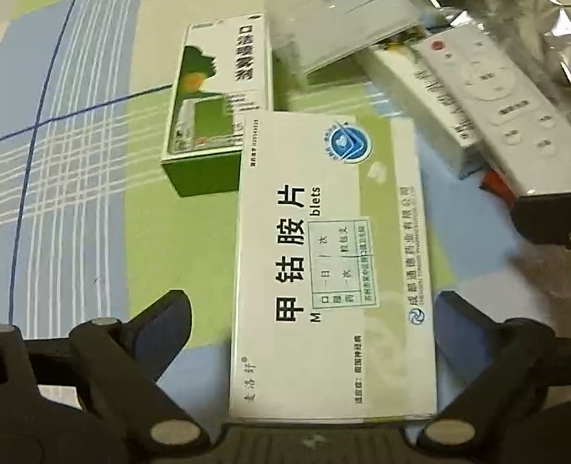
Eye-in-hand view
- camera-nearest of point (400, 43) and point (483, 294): point (483, 294)
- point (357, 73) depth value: 11 inches
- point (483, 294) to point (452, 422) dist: 6 inches
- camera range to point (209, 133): 9 inches
